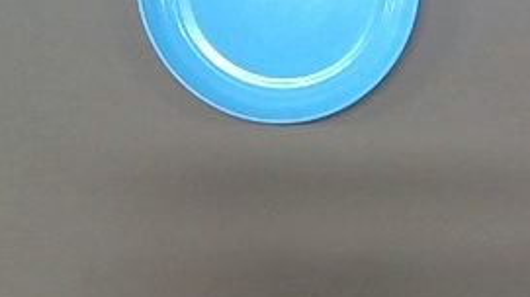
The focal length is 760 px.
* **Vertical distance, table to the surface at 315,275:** 0.0 centimetres.
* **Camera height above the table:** 55.4 centimetres.
